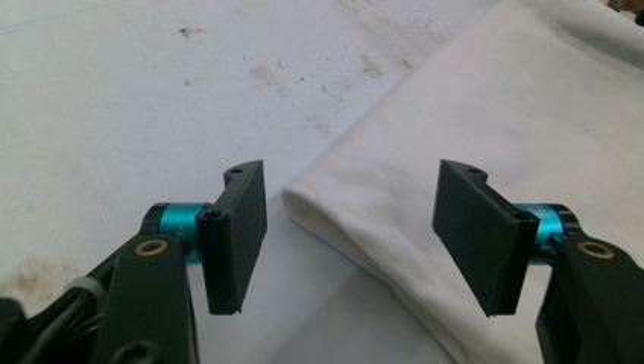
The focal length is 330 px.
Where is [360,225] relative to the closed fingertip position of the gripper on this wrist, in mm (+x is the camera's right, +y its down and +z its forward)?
(8, 12, 34)

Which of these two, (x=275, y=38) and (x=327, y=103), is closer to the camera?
(x=327, y=103)

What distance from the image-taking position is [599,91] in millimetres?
272

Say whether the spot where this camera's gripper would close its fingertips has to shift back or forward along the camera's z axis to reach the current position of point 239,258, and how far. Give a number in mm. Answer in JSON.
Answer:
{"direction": "back", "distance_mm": 39}

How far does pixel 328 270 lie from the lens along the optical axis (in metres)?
0.134

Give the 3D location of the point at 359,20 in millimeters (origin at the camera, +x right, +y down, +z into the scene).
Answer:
(28, -122, 247)

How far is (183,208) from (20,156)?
99mm

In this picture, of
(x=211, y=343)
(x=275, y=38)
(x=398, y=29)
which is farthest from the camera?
(x=398, y=29)

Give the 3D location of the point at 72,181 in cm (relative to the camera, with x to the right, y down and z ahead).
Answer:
(-9.8, 0.0, 12.8)

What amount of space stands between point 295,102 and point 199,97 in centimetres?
5.0

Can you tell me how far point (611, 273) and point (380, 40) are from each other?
216 mm

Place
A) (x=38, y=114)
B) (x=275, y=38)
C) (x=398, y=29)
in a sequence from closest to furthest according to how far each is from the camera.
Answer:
(x=38, y=114)
(x=275, y=38)
(x=398, y=29)

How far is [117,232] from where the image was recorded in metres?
0.122

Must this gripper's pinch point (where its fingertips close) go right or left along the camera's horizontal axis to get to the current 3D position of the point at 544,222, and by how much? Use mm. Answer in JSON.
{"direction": "right", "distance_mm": 43}

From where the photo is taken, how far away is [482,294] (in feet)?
0.266

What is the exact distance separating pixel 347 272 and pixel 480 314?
61mm

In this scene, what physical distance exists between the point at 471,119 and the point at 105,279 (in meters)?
0.213

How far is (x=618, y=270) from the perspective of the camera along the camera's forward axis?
0.204ft

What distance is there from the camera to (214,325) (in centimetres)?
11.3

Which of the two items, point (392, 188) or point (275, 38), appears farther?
point (275, 38)

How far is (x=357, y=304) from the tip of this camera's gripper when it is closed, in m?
0.044

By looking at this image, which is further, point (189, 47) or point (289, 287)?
point (189, 47)

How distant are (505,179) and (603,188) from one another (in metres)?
0.075

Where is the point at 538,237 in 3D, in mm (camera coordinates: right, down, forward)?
(50, 13, 76)

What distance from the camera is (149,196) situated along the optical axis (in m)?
0.133

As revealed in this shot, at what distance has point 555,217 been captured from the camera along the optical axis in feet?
0.258

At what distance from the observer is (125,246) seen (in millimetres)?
67
